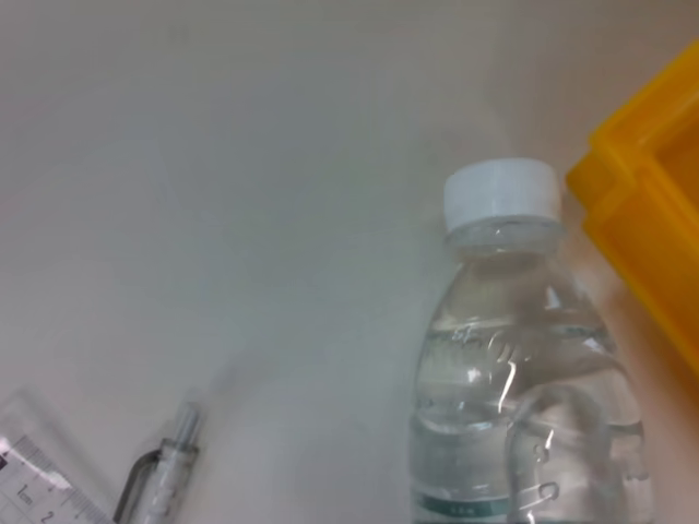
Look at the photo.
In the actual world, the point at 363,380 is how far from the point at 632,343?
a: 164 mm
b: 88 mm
b

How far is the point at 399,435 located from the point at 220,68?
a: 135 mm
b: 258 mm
a

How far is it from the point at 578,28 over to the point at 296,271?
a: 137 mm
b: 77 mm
a

